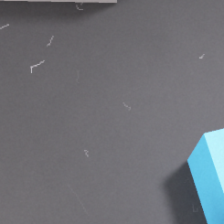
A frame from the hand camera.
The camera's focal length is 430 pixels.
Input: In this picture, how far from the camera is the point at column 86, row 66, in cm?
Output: 24.6 cm.
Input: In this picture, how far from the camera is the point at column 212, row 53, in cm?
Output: 25.0 cm.
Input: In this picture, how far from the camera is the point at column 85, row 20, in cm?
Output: 25.7 cm.
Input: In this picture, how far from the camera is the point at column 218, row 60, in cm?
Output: 24.9 cm.
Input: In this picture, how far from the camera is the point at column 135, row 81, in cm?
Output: 24.3 cm.
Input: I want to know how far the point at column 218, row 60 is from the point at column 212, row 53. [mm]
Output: 6 mm.
